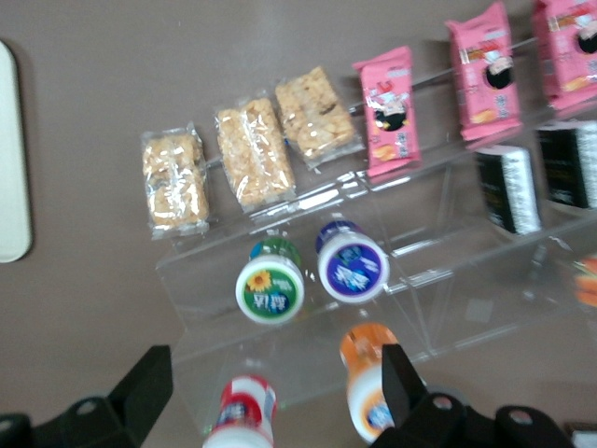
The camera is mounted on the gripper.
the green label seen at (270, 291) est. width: 42 mm
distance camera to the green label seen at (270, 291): 288 mm
